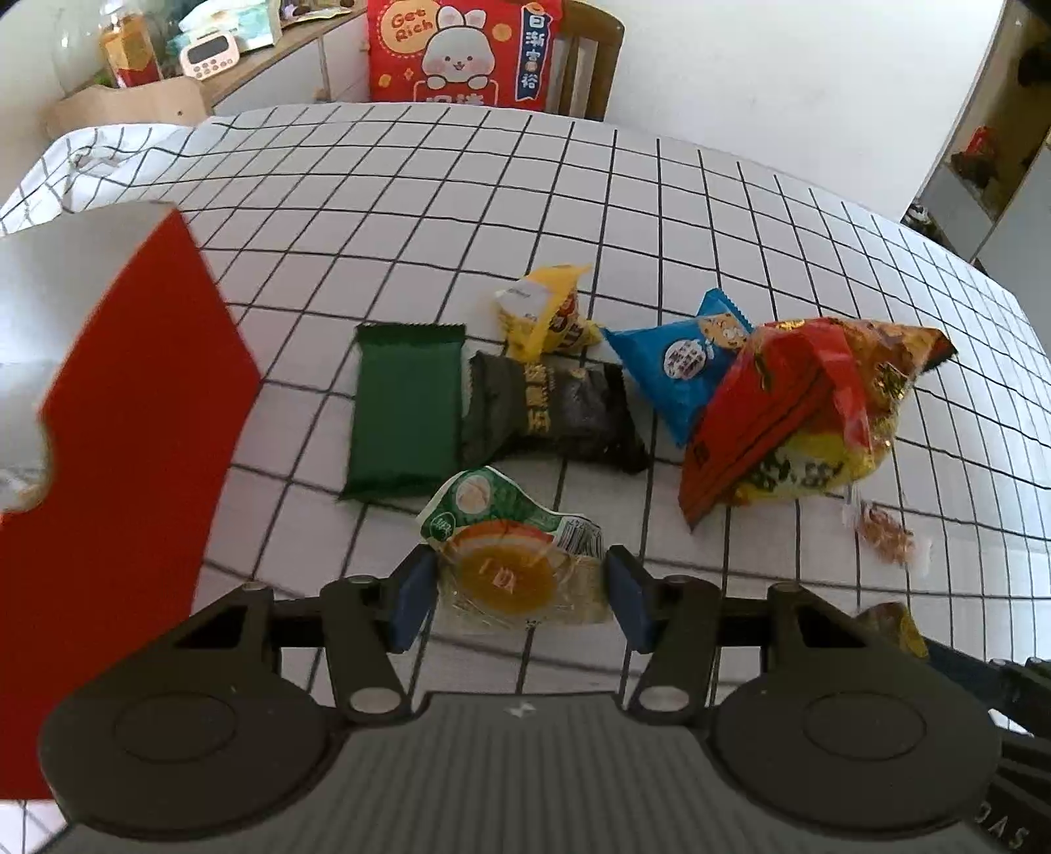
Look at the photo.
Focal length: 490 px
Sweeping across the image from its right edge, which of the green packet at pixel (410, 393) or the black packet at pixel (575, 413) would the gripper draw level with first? the black packet
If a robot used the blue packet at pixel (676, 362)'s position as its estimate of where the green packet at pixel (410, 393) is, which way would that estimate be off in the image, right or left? right
